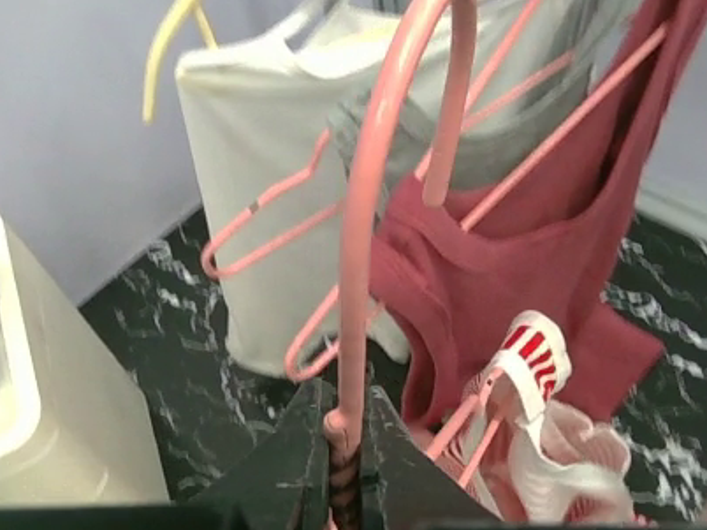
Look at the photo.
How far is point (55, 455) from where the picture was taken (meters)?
0.440
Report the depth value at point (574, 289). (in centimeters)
53.1
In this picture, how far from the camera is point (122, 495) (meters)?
0.520
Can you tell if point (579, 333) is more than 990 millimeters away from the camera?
nope
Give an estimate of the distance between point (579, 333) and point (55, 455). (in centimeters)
47.9
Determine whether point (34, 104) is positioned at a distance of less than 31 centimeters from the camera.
nope
